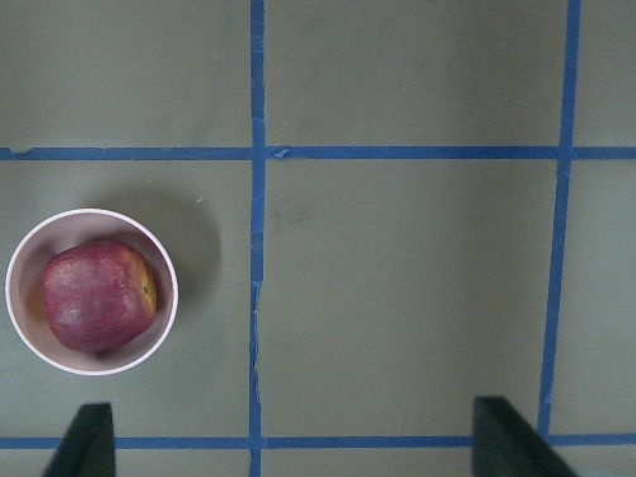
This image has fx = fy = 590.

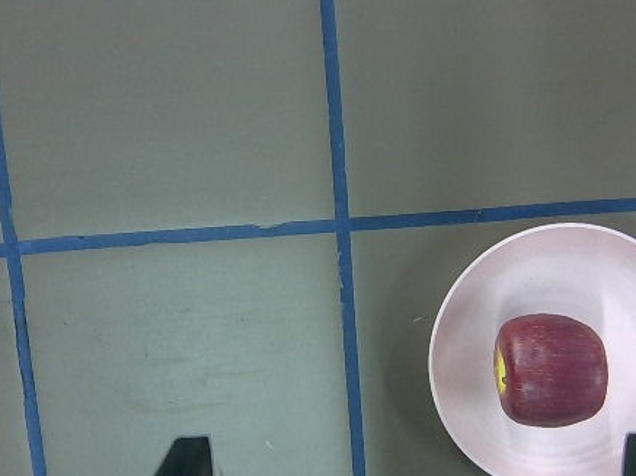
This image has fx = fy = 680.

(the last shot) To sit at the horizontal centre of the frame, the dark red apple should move left.
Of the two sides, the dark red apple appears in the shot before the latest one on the left.
